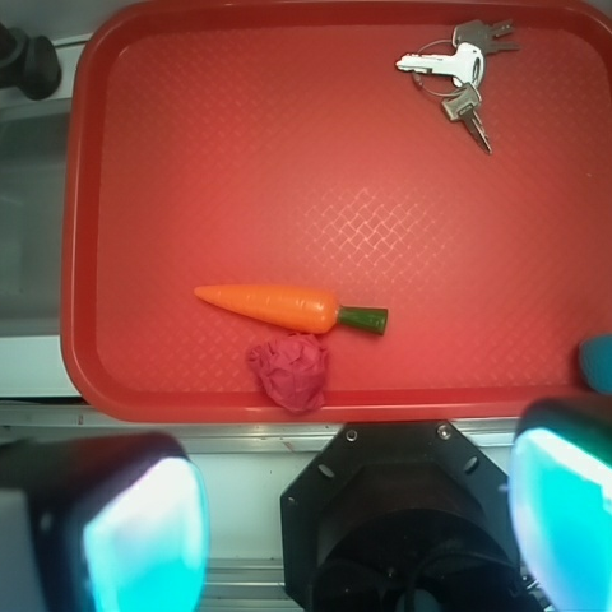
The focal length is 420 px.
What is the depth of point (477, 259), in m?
0.291
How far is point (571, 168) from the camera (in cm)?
29.6
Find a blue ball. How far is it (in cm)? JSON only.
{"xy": [611, 361], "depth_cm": 26.1}
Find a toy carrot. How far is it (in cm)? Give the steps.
Position in the image: (287, 307)
Edge pixels: (194, 291), (386, 323)
Span in pixels = √((386 - 194)² + (323 - 291)²) = 195 px
Real span ≈ 12.7 cm
Distance from the camera = focal length × real span / span in pixels = 420 × 12.7 / 195 = 27.4 cm
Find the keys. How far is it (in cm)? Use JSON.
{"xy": [453, 72], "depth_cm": 29.2}
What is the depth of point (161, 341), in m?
0.283
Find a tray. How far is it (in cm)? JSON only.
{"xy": [358, 153], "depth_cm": 29.3}
